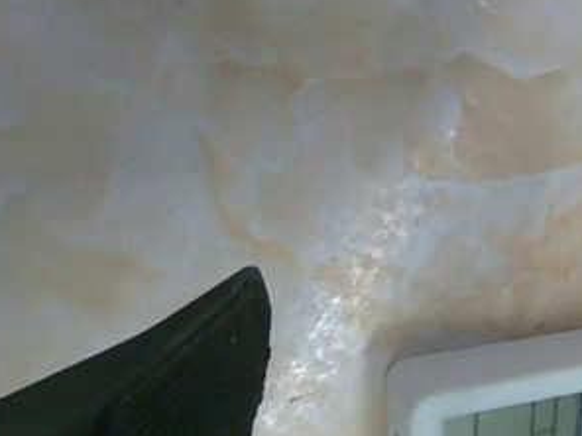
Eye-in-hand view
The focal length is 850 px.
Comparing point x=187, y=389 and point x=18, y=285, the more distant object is point x=18, y=285.
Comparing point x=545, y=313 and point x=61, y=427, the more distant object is point x=545, y=313.
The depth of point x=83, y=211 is 18.2 cm.
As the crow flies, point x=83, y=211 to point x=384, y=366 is 7.8 cm.
